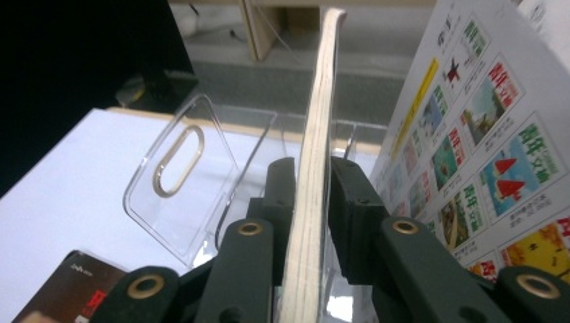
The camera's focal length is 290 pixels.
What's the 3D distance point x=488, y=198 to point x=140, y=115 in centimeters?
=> 55.4
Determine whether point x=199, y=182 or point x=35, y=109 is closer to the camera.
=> point x=199, y=182
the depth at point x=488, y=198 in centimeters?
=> 11.2
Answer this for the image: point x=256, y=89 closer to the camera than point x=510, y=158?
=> No
